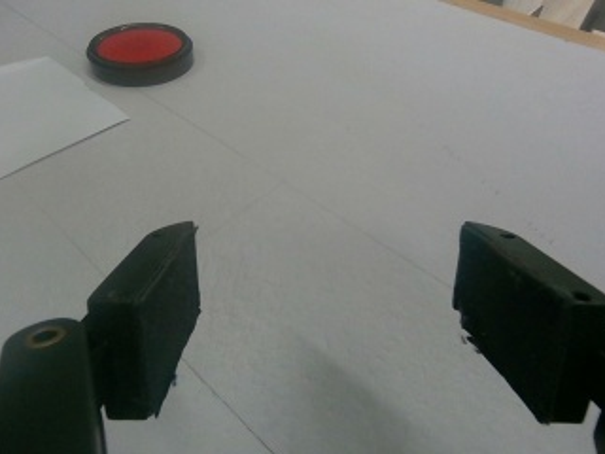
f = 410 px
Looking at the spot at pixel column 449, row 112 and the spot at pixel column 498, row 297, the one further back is the spot at pixel column 449, row 112.
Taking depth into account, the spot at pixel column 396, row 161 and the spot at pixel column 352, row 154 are 2.3 centimeters apart.
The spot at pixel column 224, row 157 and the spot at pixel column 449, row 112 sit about 14.3 centimeters from each other.
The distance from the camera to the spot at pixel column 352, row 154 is 22.3 centimeters.
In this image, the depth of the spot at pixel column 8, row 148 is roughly 21.0 centimeters.
